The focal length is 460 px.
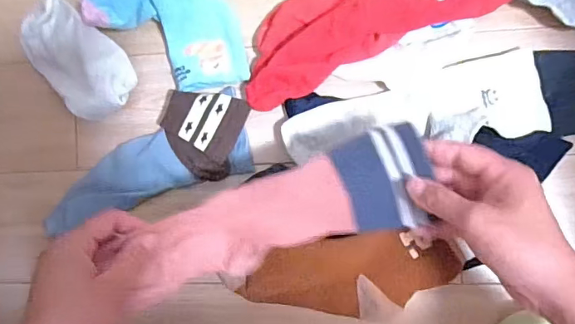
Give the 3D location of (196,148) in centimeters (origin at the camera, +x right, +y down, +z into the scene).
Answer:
(-9.3, -1.4, 46.9)

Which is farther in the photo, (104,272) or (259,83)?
(259,83)

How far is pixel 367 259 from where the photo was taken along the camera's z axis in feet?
1.47

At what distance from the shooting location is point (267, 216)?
16.03 inches

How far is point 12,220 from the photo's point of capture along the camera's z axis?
0.57 meters

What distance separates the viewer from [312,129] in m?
0.47

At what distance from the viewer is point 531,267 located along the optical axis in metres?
0.31

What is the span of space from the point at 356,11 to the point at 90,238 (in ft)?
0.98

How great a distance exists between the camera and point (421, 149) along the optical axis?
1.251ft

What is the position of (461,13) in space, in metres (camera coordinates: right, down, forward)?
(0.164, -0.141, 0.452)

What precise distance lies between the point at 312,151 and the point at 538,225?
0.21 m

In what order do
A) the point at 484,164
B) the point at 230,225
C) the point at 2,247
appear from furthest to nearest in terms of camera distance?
the point at 2,247 → the point at 230,225 → the point at 484,164

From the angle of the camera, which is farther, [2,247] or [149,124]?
[2,247]

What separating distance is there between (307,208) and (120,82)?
9.29 inches

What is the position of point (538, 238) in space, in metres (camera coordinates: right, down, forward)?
(0.160, 0.048, 0.306)

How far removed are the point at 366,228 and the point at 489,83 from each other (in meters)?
0.18

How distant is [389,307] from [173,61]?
329 mm

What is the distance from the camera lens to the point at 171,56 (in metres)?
0.48

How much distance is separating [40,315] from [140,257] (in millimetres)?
83

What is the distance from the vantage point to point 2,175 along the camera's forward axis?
0.56 m

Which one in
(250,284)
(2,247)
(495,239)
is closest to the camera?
(495,239)

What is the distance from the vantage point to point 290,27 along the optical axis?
0.46 meters
